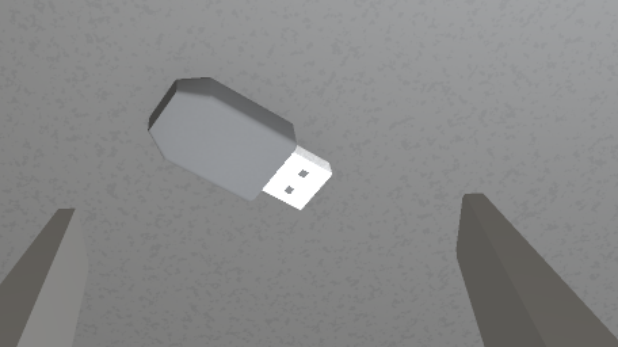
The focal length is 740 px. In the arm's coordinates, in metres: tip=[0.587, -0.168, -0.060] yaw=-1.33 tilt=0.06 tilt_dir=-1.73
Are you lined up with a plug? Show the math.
Plug: pixel (235, 143)
Where the gripper would land: (258, 145)
Offset right in the image ≈ -0.005 m
Offset up in the image ≈ 0.001 m
Image right, in the arm's axes = (cos(yaw), sin(yaw)) = (cos(-1.33), sin(-1.33)) = (0.238, -0.971)
Image up, in the arm's axes = (-sin(yaw), cos(yaw)) = (0.971, 0.238)
Move = offset right · image right + offset up · image up = -0.005 · (0.238, -0.971) + 0.001 · (0.971, 0.238) = (0.000, 0.005) m
Target = tip + move = (0.587, -0.168) + (0.000, 0.005) = (0.587, -0.163) m
Distance to move = √(0.000² + 0.005²) = 0.005 m
Lined up (within 0.02 m)? 0.005 < 0.02, so yes
